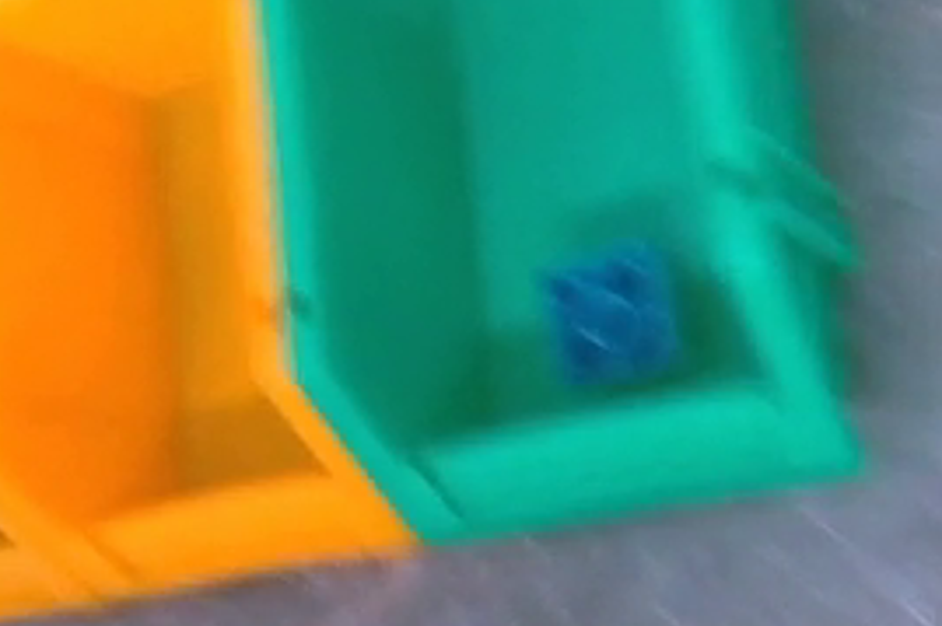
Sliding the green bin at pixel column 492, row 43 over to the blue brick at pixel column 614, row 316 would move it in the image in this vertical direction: down.
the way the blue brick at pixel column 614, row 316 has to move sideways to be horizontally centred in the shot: left.
